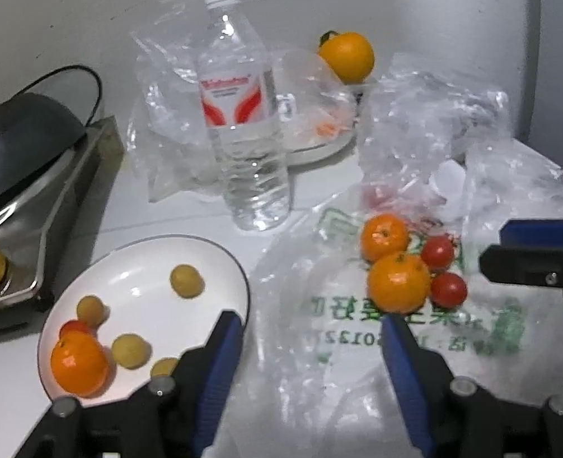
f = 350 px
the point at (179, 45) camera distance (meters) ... 0.306
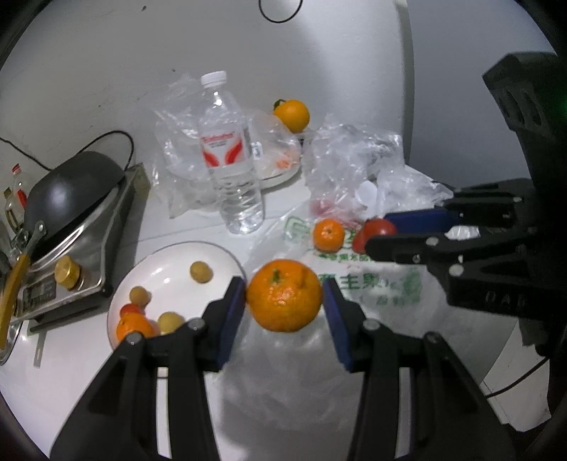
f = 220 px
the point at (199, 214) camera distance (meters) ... 0.382
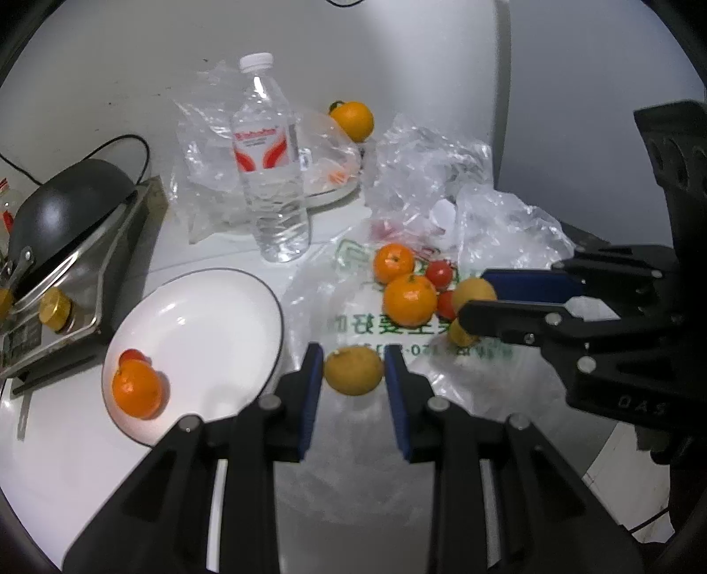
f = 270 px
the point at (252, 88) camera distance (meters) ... 0.190
